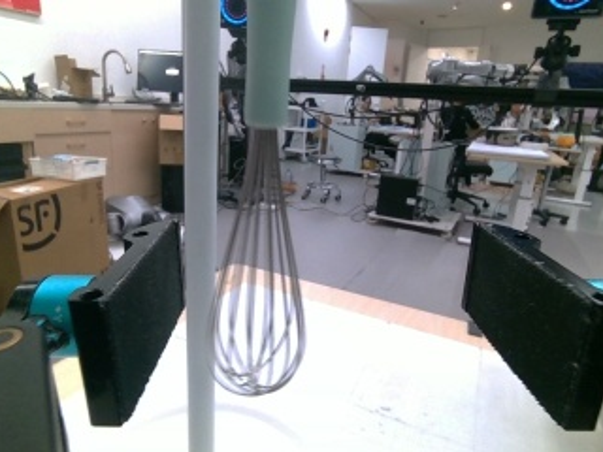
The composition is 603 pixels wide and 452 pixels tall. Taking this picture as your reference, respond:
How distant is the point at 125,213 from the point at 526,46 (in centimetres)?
519.0

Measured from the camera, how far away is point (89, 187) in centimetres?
184.4

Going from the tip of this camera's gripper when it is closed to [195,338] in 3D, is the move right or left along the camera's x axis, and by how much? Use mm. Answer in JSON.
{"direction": "left", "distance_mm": 74}

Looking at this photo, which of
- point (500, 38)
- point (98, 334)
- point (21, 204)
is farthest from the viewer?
point (500, 38)

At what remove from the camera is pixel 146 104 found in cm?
327.9

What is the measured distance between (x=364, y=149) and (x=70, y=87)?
342.6 centimetres

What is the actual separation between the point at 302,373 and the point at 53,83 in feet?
10.809

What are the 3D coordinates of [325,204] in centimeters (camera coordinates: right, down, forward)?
(22.1, -20.8, 395.7)

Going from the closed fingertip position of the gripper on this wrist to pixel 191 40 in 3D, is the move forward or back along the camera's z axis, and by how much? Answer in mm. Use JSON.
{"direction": "forward", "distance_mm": 97}

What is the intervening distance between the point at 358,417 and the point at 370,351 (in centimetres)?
12.4

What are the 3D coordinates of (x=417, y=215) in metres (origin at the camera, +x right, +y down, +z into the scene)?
(0.938, -0.084, 3.368)

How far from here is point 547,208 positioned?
4452 mm

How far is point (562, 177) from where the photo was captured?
5.254m

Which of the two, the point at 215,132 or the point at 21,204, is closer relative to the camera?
the point at 215,132

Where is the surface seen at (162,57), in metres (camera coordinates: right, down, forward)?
(-1.223, -1.487, 3.545)

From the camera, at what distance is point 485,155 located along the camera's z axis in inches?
114.81

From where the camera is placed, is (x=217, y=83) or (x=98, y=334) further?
(x=217, y=83)

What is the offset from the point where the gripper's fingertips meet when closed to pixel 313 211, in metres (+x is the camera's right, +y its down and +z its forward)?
(0.099, -0.132, 3.519)

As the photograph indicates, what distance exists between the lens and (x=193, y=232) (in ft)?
0.778

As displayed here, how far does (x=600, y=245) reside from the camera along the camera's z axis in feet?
10.732

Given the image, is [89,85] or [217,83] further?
[89,85]

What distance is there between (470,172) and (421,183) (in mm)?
1239

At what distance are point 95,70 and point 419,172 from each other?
2.801 m

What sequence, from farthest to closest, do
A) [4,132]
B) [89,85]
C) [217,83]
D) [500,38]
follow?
[500,38], [89,85], [4,132], [217,83]

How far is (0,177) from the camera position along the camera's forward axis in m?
2.262

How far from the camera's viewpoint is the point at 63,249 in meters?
1.731

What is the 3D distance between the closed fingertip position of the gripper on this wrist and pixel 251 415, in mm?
341
